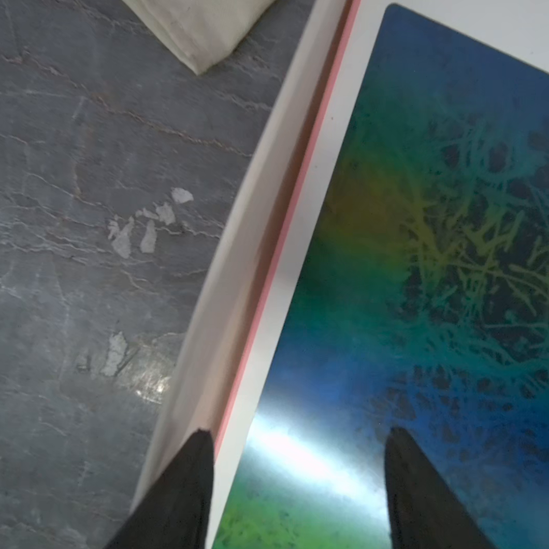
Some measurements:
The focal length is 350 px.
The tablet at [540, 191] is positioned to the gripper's right.
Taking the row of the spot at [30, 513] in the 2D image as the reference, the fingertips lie above it.
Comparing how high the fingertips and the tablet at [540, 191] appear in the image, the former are lower.
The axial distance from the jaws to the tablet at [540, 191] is 64mm.
